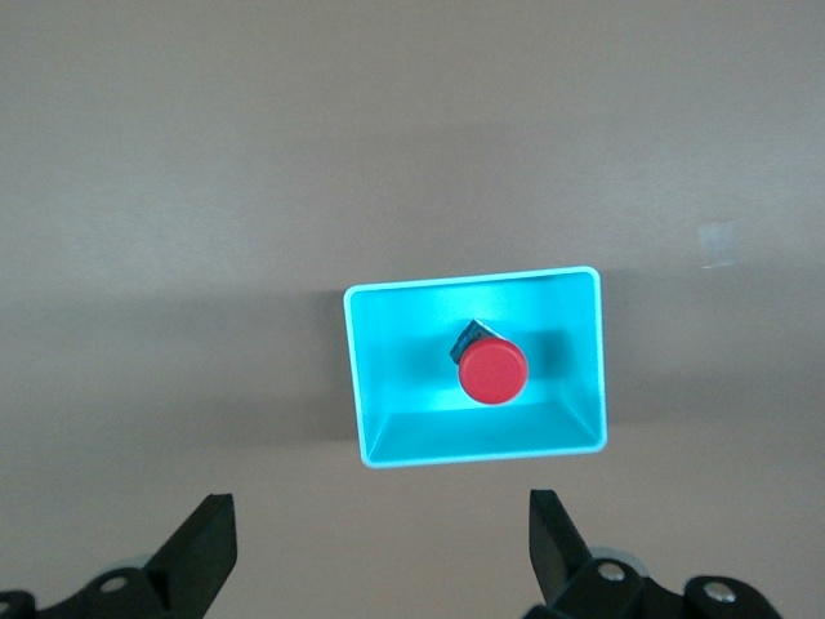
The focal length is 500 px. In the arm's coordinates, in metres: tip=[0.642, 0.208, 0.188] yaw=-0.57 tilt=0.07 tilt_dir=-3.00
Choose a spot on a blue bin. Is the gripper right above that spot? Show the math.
Blue bin: at (417, 415)
Spot straight below the gripper: (417, 363)
Error right in the image ≈ 0.000 m
Error up in the image ≈ -0.038 m
Image right, in the arm's axes = (cos(yaw), sin(yaw)) = (cos(-0.57), sin(-0.57)) = (0.842, -0.540)
Image up, in the arm's axes = (-sin(yaw), cos(yaw)) = (0.540, 0.842)
Move = error right × image right + error up × image up = 0.000 × (0.842, -0.540) + (-0.038) × (0.540, 0.842) = (-0.021, -0.032) m
Goal = tip + move = (0.642, 0.208) + (-0.021, -0.032) = (0.621, 0.176) m
Length of the move = √((-0.021)² + (-0.032)²) = 0.038 m
Lined up (within 0.02 m)? 0.038 ≥ 0.02, so no
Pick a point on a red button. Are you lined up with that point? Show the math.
Red button: at (491, 364)
Spot straight below the gripper: (417, 363)
Error right in the image ≈ 0.046 m
Error up in the image ≈ 0.020 m
Image right, in the arm's axes = (cos(yaw), sin(yaw)) = (cos(-0.57), sin(-0.57)) = (0.842, -0.540)
Image up, in the arm's axes = (-sin(yaw), cos(yaw)) = (0.540, 0.842)
Move = error right × image right + error up × image up = 0.046 × (0.842, -0.540) + 0.020 × (0.540, 0.842) = (0.050, -0.008) m
Goal = tip + move = (0.642, 0.208) + (0.050, -0.008) = (0.692, 0.200) m
Length of the move = √(0.050² + (-0.008)²) = 0.051 m
Lined up (within 0.02 m)? 0.051 ≥ 0.02, so no
